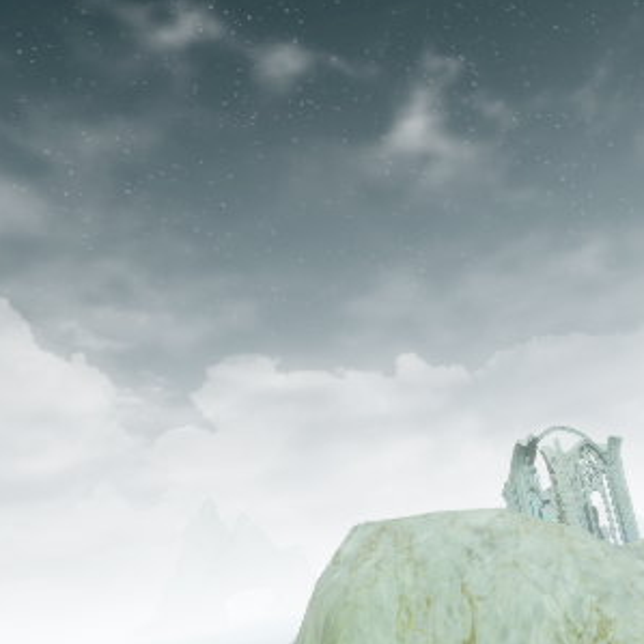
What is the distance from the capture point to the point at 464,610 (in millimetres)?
20504

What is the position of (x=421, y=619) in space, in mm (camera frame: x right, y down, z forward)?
(3216, 9692, 20856)

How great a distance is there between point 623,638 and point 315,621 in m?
10.9

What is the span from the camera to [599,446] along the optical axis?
4822 cm

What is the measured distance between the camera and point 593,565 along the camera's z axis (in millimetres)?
19910

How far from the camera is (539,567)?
20.4 m

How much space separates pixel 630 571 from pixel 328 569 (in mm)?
11356

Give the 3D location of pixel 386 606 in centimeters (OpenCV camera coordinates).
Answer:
(217, 945, 2150)

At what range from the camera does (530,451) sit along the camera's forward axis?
52315 mm

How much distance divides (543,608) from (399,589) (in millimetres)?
4860

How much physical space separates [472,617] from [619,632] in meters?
4.62

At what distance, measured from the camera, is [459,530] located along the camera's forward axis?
23.3 m

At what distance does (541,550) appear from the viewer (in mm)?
21017

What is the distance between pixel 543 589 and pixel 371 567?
6.31 meters

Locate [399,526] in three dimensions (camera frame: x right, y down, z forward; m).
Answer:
(3.05, 7.98, 25.29)

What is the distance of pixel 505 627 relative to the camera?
64.0 feet

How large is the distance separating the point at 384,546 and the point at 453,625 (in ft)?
14.8

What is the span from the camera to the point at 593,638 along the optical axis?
17834 mm
